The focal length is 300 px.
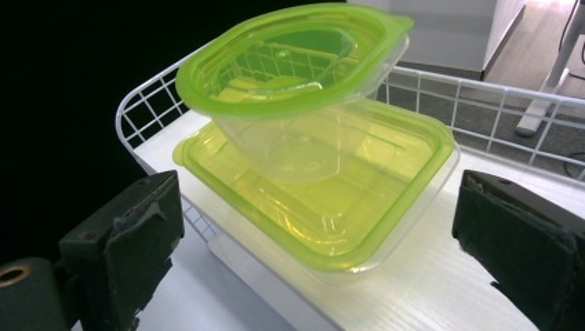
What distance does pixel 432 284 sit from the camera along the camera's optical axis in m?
0.16

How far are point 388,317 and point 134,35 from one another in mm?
1067

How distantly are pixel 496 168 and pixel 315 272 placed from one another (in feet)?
0.45

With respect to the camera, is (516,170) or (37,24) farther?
(37,24)

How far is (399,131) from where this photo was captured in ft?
0.58

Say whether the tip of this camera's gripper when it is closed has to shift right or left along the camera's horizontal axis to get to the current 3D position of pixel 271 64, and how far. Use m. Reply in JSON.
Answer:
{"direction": "left", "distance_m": 0.022}

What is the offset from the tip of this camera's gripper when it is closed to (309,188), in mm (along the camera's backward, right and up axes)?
(-54, 1, -6)

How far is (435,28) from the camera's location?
1.52 m

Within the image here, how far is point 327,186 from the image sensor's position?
16.4cm

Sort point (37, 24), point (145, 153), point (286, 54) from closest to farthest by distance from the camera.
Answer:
point (286, 54)
point (145, 153)
point (37, 24)

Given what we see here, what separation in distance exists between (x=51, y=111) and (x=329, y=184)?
3.084ft

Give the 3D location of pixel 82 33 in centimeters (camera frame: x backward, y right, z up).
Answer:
(-81.6, -57.6, 36.1)

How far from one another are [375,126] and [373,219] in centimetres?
6.9

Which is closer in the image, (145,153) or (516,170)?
(516,170)

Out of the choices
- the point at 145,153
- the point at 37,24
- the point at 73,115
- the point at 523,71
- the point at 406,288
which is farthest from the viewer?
the point at 523,71

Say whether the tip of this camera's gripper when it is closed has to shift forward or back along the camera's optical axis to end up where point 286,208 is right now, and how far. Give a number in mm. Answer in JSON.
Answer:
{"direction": "forward", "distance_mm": 46}

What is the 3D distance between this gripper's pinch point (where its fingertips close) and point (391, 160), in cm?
6.9

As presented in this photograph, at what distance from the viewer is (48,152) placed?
81.8 cm

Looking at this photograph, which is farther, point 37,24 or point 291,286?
point 37,24

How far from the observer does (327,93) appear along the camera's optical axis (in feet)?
0.35

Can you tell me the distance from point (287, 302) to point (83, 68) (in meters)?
0.87

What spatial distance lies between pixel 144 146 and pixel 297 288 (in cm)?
23.2

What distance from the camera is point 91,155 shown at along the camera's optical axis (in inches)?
35.44

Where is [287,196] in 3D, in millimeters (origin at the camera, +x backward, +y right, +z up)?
(-166, -2, -17)

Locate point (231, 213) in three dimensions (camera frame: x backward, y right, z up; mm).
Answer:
(-222, -45, -35)

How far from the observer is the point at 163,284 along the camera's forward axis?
0.42 meters

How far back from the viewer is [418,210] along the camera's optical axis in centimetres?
13.6
